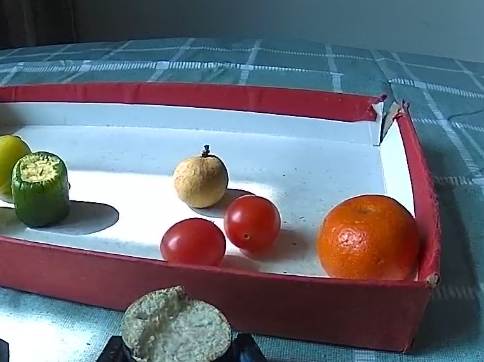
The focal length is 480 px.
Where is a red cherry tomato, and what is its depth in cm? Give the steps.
Position in the image: (193, 239)
Endpoints: (162, 238), (226, 243)
Span in the image = √((226 - 162)² + (243 - 238)²) = 64 px
Real span ≈ 2.7 cm
Distance from the camera = focal length · real span / span in the image = 480 · 2.7 / 64 = 20.2 cm
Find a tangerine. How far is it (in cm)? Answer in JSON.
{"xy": [369, 237], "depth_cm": 17.3}
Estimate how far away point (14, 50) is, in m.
0.646
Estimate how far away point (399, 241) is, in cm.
17.0
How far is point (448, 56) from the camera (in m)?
0.878
